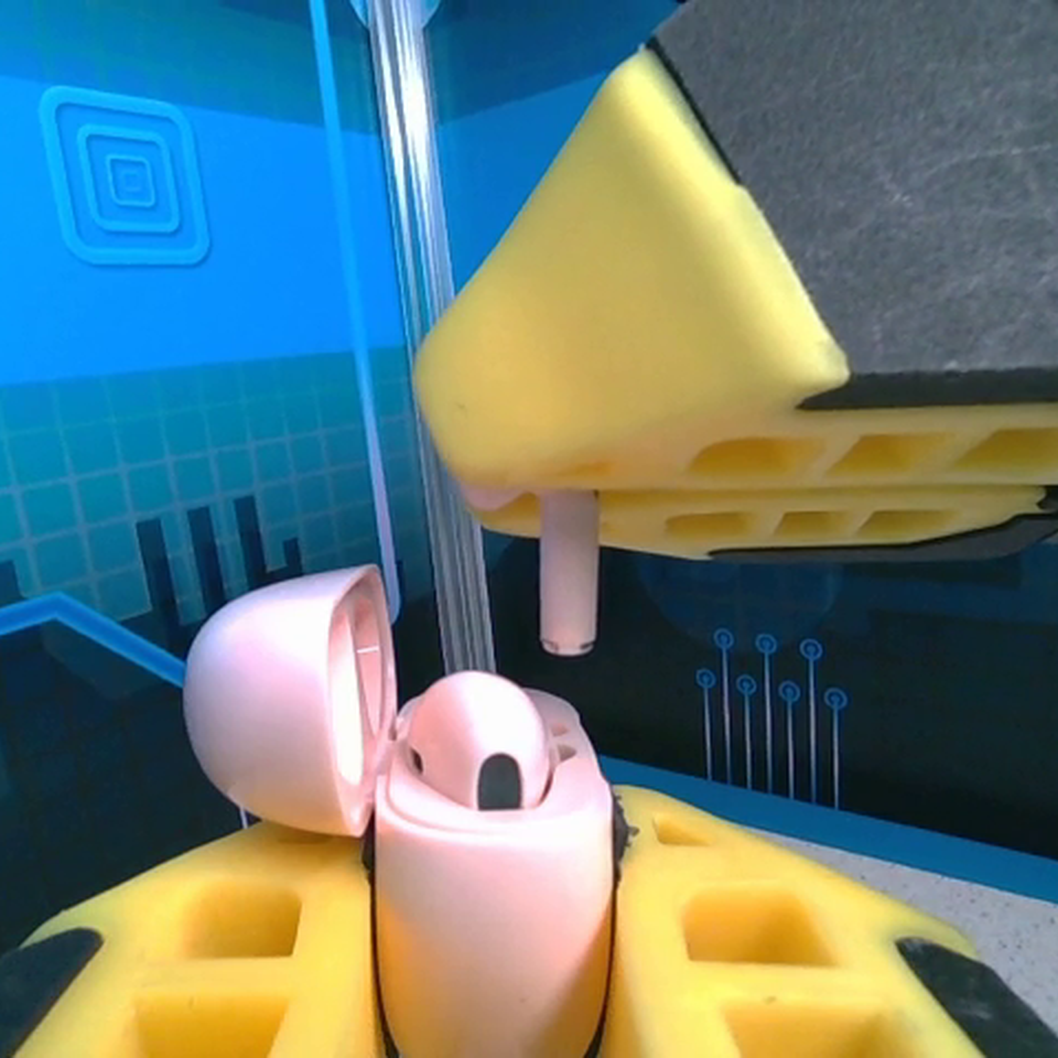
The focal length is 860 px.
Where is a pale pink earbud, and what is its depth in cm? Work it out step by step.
Location: (474, 739)
Edges: (406, 741), (547, 741)
Apparent size = 547 − 406 = 141 px
Physical size ≈ 1.2 cm
Depth = focal length × physical size ÷ apparent size = 860 × 1.2 ÷ 141 = 7.3 cm
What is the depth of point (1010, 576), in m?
0.585
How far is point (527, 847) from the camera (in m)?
0.063
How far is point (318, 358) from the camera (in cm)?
74.6
